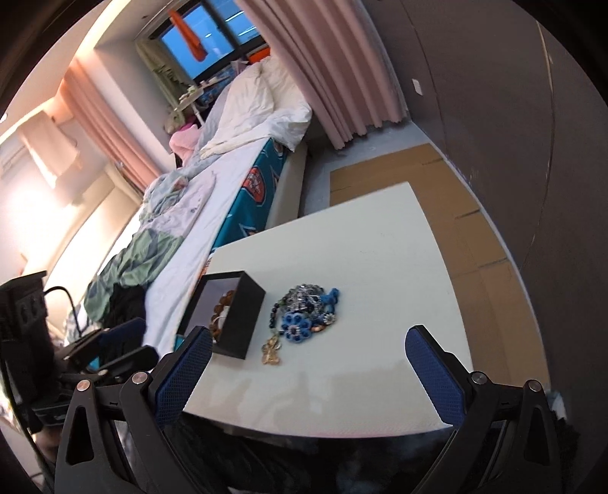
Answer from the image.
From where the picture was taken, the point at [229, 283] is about 14.5 in away.
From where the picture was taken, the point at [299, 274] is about 14.1 in away.
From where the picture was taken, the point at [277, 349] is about 11.4 in away.
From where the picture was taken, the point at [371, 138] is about 59.0 in away.
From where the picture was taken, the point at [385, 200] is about 14.4 in away.
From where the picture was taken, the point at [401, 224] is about 12.5 in away.
